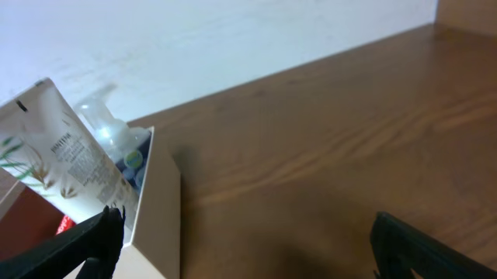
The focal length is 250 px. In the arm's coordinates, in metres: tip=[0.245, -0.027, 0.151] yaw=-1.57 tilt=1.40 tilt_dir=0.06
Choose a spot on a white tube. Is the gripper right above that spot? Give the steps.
White tube: pixel (54, 157)
Going straight down, the gripper lands: below the picture
Error right in the picture ≈ -0.144 m
Error up in the picture ≈ 0.081 m
Picture right, in the arm's axes = (cos(yaw), sin(yaw)) = (cos(-1.57), sin(-1.57)) = (0.001, -1.000)
Picture up, in the arm's axes = (-sin(yaw), cos(yaw)) = (1.000, 0.001)
Move = error right * picture right + error up * picture up = -0.144 * (0.001, -1.000) + 0.081 * (1.000, 0.001) = (0.081, 0.144) m
New position = tip + move = (0.245, -0.027) + (0.081, 0.144) = (0.326, 0.117) m
Distance to move = sqrt(0.081^2 + 0.144^2) = 0.165 m
Lined up (within 0.02 m)? 0.165 >= 0.02, so no
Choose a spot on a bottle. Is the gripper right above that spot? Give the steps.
Bottle: pixel (123, 140)
Going straight down, the gripper lands: below the picture
Error right in the picture ≈ -0.169 m
Error up in the picture ≈ 0.184 m
Picture right, in the arm's axes = (cos(yaw), sin(yaw)) = (cos(-1.57), sin(-1.57)) = (0.001, -1.000)
Picture up, in the arm's axes = (-sin(yaw), cos(yaw)) = (1.000, 0.001)
Move = error right * picture right + error up * picture up = -0.169 * (0.001, -1.000) + 0.184 * (1.000, 0.001) = (0.184, 0.169) m
New position = tip + move = (0.245, -0.027) + (0.184, 0.169) = (0.429, 0.142) m
Distance to move = sqrt(0.184^2 + 0.169^2) = 0.250 m
Lined up (within 0.02 m)? 0.250 >= 0.02, so no
